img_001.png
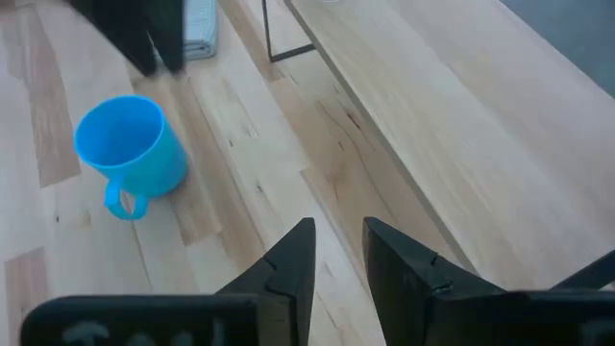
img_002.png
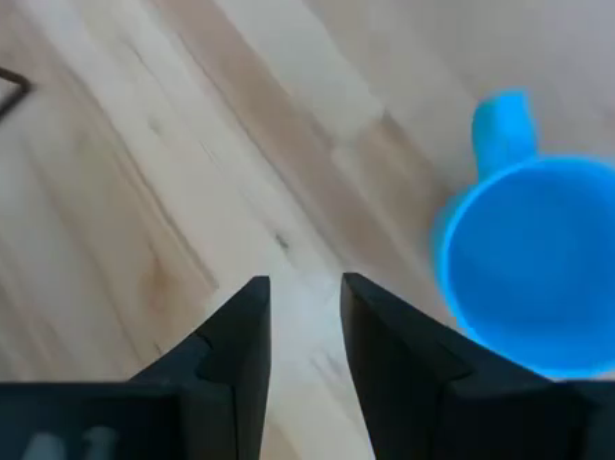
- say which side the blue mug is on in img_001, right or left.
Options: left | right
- left
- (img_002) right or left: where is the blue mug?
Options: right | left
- right
